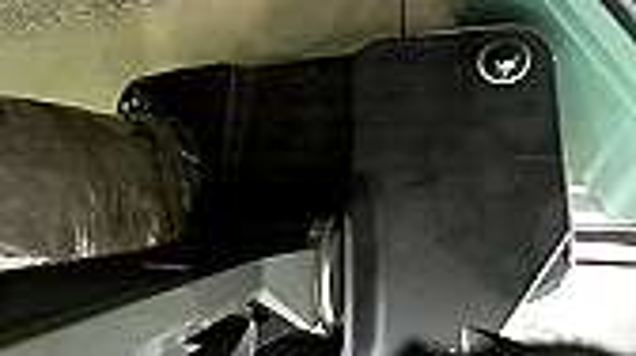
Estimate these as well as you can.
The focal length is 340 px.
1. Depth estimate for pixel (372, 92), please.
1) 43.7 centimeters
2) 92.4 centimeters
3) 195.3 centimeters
1)
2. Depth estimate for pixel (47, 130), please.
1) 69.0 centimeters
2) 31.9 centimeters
2)
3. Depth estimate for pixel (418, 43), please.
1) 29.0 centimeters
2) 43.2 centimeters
2)
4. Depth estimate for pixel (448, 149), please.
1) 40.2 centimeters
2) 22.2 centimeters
1)
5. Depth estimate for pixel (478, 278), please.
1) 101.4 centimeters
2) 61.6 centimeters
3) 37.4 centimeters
3)
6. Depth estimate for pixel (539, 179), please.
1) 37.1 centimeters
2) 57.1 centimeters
1)
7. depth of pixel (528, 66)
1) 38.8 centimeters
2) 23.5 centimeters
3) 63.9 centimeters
1)
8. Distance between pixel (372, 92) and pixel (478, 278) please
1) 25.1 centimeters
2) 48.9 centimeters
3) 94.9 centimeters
1)
